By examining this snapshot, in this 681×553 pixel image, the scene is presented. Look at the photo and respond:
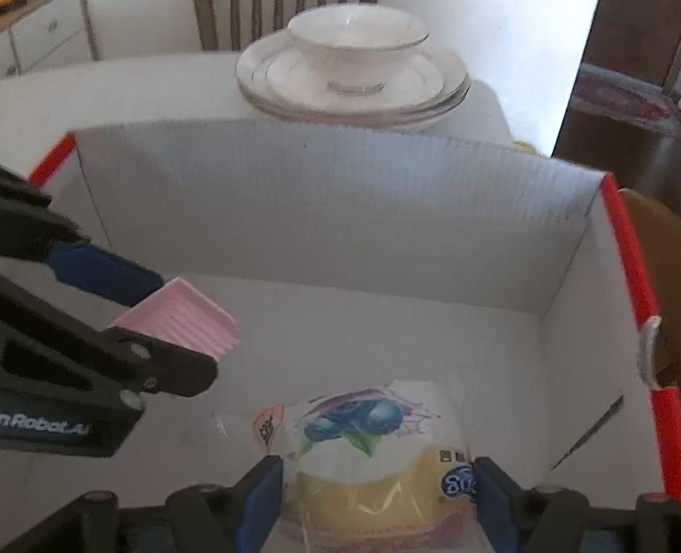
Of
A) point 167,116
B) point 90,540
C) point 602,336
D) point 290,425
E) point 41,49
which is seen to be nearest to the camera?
point 90,540

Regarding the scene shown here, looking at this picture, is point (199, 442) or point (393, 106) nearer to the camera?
point (199, 442)

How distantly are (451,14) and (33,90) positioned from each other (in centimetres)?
89.9

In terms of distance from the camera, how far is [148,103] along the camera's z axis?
0.472 metres

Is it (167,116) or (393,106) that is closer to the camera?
(393,106)

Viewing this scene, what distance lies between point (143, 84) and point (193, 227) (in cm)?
33.4

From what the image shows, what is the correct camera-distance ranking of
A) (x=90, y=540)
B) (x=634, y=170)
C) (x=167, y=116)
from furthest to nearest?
(x=634, y=170), (x=167, y=116), (x=90, y=540)

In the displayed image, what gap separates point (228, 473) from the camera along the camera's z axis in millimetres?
215

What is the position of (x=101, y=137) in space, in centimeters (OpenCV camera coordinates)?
(-12.6, -7.7, 23.4)

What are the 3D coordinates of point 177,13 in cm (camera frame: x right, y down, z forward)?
(-42.9, -69.7, 111.4)

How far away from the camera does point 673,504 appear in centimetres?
7.0

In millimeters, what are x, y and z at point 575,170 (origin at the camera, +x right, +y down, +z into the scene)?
(105, -51, 205)

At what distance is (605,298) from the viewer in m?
0.185

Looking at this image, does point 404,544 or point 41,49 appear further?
point 41,49

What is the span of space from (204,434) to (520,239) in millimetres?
186

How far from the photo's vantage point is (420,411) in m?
0.139

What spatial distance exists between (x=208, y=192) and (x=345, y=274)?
0.090 meters

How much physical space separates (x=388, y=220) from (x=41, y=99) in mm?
529

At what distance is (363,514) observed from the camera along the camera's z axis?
119 millimetres

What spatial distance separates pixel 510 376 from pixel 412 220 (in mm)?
99

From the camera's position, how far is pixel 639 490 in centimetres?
12.4

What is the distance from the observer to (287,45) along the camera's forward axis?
0.445 metres

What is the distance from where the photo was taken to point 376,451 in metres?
0.128
